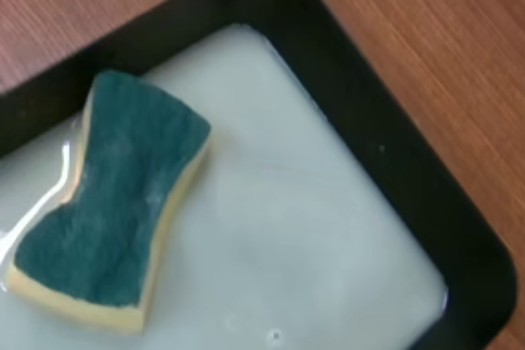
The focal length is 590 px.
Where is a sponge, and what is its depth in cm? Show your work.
Location: (86, 261)
Opposite edges: (68, 316), (159, 89)
Size in pixels = √((159 - 68)² + (316 - 89)²) = 245 px
True size ≈ 9.4 cm
Depth = focal length × true size / size in pixels = 590 × 9.4 / 245 = 22.6 cm
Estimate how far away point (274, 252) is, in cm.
26.4
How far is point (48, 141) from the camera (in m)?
0.24
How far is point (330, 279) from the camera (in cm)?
26.8
